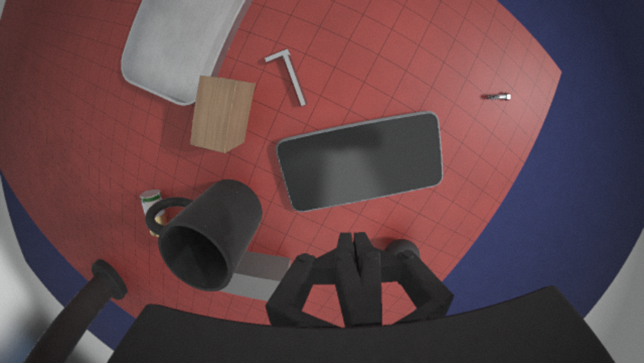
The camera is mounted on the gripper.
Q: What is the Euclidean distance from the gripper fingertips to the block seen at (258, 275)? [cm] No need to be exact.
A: 15
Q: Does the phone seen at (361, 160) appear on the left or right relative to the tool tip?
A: right
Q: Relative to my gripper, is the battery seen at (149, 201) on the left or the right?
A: left
